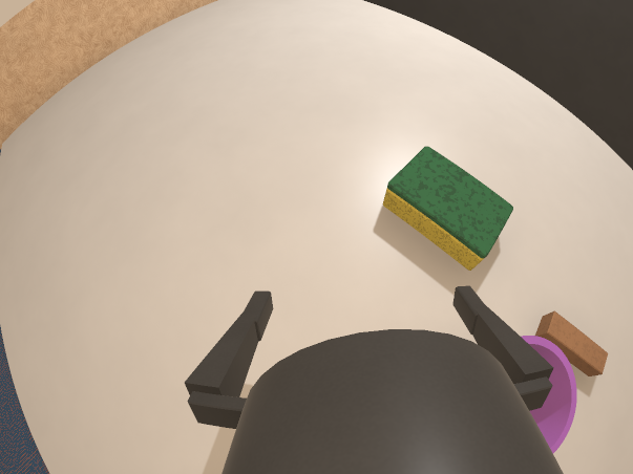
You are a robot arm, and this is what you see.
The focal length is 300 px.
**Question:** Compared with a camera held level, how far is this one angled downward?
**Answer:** ~63 degrees

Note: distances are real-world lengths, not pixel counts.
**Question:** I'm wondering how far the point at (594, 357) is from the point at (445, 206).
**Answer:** ~0.18m

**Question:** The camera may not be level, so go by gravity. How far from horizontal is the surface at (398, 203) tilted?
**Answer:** ~89 degrees

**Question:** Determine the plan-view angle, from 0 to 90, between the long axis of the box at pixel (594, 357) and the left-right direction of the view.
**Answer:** ~39 degrees

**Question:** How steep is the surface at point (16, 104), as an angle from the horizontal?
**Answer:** ~90 degrees

